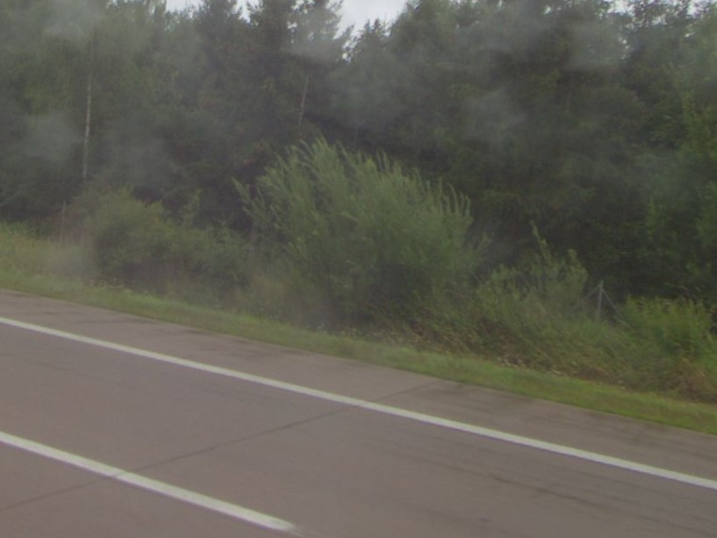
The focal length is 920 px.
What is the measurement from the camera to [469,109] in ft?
80.4

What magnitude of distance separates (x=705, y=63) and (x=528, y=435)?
1764 cm

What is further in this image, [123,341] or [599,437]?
[123,341]

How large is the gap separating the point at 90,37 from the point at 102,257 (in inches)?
569

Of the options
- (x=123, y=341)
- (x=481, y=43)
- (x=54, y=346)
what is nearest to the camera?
(x=54, y=346)

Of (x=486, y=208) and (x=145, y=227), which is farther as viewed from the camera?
(x=486, y=208)

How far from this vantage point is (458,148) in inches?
951

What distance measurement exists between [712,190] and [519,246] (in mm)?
4727

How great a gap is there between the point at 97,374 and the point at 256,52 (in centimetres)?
2043

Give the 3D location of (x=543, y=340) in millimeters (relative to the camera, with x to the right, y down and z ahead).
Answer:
(3393, 1278, 18522)

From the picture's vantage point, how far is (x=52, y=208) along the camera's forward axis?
1282 inches

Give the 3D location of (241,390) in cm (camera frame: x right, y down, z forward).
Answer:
(-110, 107, 855)

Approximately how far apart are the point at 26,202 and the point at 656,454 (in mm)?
34279

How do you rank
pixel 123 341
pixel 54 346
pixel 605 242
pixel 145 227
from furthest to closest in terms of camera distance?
pixel 605 242 → pixel 145 227 → pixel 123 341 → pixel 54 346

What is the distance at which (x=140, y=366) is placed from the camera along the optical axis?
893 cm

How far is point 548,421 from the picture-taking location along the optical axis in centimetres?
941

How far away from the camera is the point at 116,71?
32851mm

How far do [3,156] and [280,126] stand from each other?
12.9 m

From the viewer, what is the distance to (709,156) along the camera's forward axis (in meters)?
21.8

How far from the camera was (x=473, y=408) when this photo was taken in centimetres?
954

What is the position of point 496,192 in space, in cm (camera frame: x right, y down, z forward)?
(327, -181, 2351)

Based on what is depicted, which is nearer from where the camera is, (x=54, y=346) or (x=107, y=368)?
(x=107, y=368)

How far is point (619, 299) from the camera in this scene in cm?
2398
